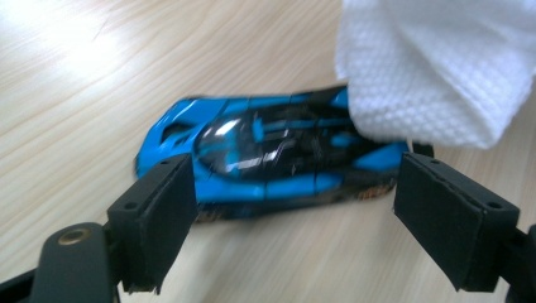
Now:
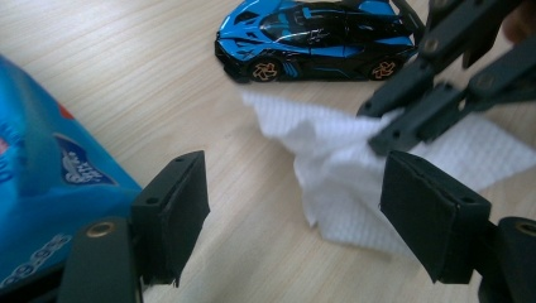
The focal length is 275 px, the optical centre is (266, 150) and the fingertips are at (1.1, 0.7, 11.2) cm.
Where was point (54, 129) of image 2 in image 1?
out of view
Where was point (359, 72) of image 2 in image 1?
[341, 198]
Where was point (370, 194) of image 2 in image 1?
out of view
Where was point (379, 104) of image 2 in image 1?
out of view
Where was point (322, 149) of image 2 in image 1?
out of view
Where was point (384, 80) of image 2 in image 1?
[375, 200]
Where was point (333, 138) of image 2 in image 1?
out of view
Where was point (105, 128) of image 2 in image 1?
out of view
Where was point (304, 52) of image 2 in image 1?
[257, 194]
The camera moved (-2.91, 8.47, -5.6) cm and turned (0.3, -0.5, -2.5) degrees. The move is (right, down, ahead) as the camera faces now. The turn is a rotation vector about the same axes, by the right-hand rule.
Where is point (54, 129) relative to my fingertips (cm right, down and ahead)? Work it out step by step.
In image 1: out of view, so can't triangulate
Estimated depth: about 11.9 cm
Right of the camera = (x - centre x) * depth / focal length = (54 - 266) * 11.9 / 275 = -9.2 cm
Down from the camera = (y - centre y) * depth / focal length = (129 - 150) * 11.9 / 275 = -0.9 cm
From the fingertips = (right, down, depth) - fingertips = (-9.2, -0.9, 11.9) - (1.1, 0.7, 11.2) = (-10.3, -1.6, 0.7) cm
Between the fingers? no
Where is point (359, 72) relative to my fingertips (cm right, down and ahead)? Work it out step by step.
In image 1: (341, 198)
Lens distortion: small
Without the rotation = (341, 198) rotated by (-0.3, 0.5, 2.5) degrees = (341, 203)
Shift in y = 203 - 72 = 131 px
Pixels from centre = 203 - 150 = 53 px
Depth = (focal length * move down - pixels from centre * move ahead) / shift = (275 * 8.47 - 53 * (-5.6)) / 131 = (2329.25 - (-296.8)) / 131 = 2626.05 / 131 = 20.0 cm
Right of the camera = (x - centre x) * depth / focal length = (359 - 266) * 20.0 / 275 = 6.8 cm
Down from the camera = (y - centre y) * depth / focal length = (72 - 150) * 20.0 / 275 = -5.7 cm
From the fingertips = (right, down, depth) - fingertips = (6.8, -5.7, 20.0) - (1.1, 0.7, 11.2) = (5.7, -6.4, 8.8) cm
Between the fingers? no
